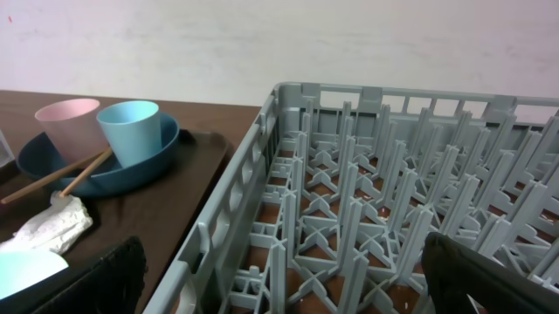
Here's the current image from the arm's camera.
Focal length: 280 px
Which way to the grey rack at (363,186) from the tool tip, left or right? Pretty sure it's right.
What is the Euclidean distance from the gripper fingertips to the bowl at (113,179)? 0.311m away.
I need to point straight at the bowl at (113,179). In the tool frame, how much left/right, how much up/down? The sideways and vertical offset from the gripper's axis to the bowl at (113,179) is 0.197m to the left and 0.094m down.
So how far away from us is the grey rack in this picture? It's 0.374m away.
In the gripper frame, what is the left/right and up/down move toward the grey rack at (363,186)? It's 0.113m to the right and 0.121m down in the gripper's frame.
